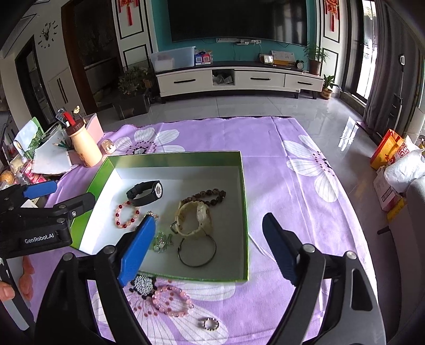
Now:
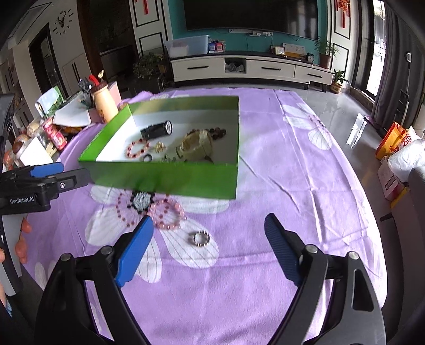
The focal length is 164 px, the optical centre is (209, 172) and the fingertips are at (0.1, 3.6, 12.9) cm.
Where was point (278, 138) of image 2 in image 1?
[284, 197]
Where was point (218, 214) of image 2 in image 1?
[225, 300]
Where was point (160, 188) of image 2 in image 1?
[161, 271]
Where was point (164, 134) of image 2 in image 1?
[154, 199]
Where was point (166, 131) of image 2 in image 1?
[156, 194]
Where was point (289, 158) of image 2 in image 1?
[296, 224]
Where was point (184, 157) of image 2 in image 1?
[181, 235]
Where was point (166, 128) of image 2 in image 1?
[156, 191]
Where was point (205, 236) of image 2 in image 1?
[214, 321]
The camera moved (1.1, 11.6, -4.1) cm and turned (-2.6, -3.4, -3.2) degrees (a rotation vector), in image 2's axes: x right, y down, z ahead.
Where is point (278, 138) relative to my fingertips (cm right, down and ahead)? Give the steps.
Same point in image 1: (284, 197)
Lens distortion: too large to triangulate
Estimated depth ≈ 32.7 cm
Right of the camera ≈ 14.8 cm
Down from the camera ≈ -7.3 cm
Offset = (right, down, depth) - fingertips = (14.8, -7.3, 32.7) - (0.1, 3.6, 12.9) = (14.7, -10.9, 19.8) cm
Between the fingers? no
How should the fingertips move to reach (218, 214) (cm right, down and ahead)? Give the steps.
Same point in image 1: (225, 300)
Lens distortion: too large to triangulate
Estimated depth ≈ 22.8 cm
Right of the camera = (x - centre x) × depth / focal length = (218 - 209) × 22.8 / 164 = 1.3 cm
Down from the camera = (y - centre y) × depth / focal length = (214 - 172) × 22.8 / 164 = 5.8 cm
Offset = (right, down, depth) - fingertips = (1.3, 5.8, 22.8) - (0.1, 3.6, 12.9) = (1.2, 2.2, 9.9) cm
Between the fingers? no
